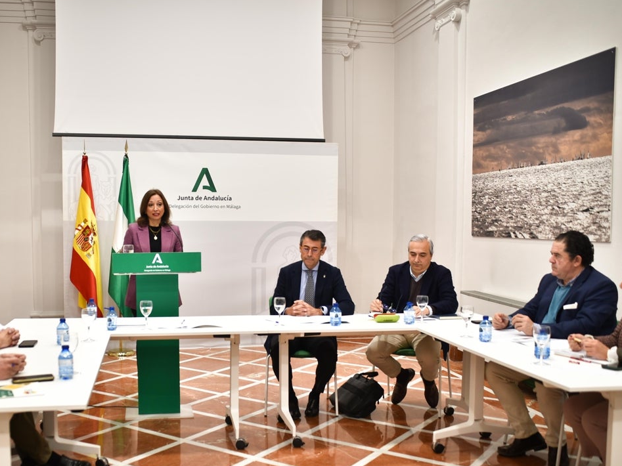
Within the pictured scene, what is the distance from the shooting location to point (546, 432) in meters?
3.95

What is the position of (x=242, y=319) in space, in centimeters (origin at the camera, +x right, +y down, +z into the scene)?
(-47, 60, 420)

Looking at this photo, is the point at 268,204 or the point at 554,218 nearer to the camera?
the point at 554,218

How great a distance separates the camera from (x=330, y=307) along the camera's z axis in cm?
469

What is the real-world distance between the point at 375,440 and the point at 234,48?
488cm

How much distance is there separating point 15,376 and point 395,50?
6981 millimetres

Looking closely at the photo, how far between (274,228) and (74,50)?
9.78 feet

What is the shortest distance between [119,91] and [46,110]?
115 centimetres

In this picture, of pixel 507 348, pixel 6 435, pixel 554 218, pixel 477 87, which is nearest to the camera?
pixel 6 435

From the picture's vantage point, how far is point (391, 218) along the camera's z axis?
27.6ft

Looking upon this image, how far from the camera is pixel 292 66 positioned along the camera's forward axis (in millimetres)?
7232

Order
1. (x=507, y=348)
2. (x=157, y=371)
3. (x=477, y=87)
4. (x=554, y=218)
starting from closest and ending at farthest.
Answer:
1. (x=507, y=348)
2. (x=157, y=371)
3. (x=554, y=218)
4. (x=477, y=87)

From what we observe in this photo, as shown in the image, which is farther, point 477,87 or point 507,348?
point 477,87

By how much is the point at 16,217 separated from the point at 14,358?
17.4ft

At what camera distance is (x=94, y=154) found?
262 inches

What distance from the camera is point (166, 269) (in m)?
4.12

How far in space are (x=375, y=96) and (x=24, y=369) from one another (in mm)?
6503

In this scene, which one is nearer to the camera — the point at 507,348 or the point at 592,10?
the point at 507,348

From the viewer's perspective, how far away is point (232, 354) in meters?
3.97

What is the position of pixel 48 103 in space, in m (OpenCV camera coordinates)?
(-3.17, -1.57, 7.30)

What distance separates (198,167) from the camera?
6920 mm

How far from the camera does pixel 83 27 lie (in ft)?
22.0

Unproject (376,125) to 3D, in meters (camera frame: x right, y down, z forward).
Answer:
(0.89, -1.46, 8.35)
